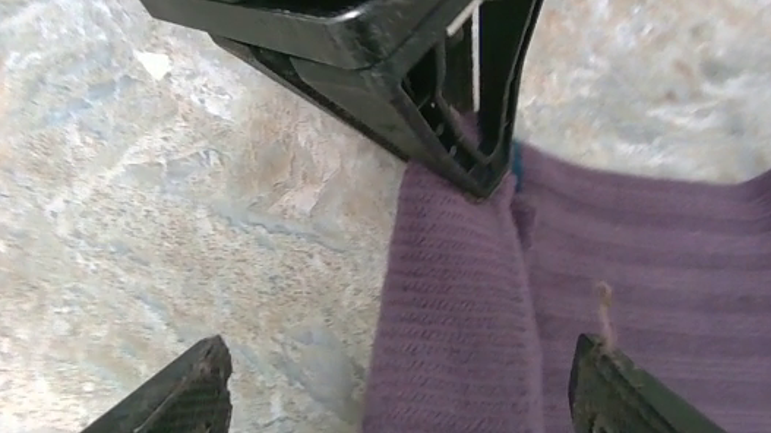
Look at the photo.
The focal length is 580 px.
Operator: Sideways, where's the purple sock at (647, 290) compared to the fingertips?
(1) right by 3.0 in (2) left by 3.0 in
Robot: 1
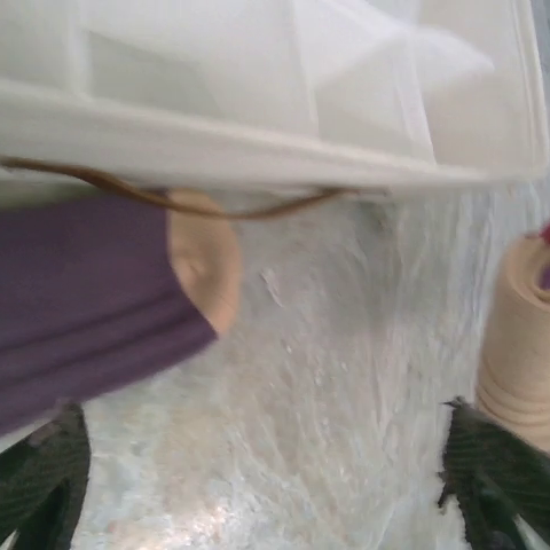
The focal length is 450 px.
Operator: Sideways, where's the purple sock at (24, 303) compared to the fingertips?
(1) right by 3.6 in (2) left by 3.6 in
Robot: 2
